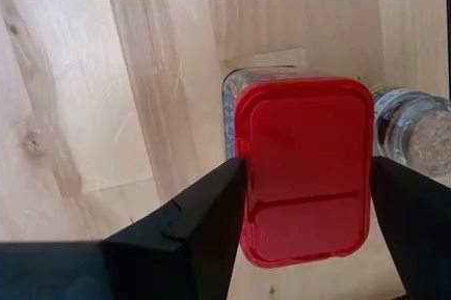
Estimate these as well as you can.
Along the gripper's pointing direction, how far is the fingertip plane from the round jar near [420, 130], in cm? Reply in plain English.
Depth-wise, along the approach, the round jar near [420, 130] lies in front of the fingers by 3.7 cm.

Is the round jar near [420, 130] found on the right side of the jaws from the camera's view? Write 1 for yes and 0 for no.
1

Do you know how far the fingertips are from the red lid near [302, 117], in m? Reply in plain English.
The gap from the gripper tips to the red lid near [302, 117] is around 0.019 m.

